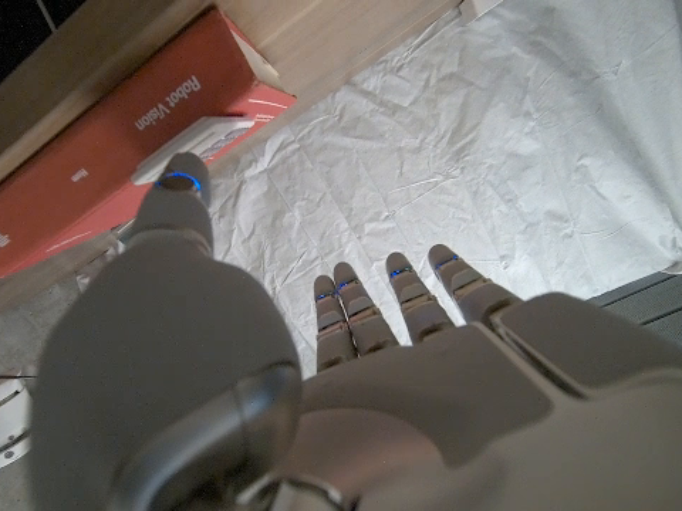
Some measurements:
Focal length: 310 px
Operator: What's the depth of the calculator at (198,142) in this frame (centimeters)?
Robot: about 16.1 centimeters
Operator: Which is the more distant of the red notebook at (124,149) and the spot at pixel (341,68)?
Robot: the spot at pixel (341,68)
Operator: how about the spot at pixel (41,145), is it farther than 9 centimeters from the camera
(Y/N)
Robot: Y
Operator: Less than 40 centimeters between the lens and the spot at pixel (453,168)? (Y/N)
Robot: N
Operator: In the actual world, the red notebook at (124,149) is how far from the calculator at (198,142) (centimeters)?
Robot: about 5.9 centimeters
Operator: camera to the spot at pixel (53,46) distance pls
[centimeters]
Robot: about 15.0 centimeters
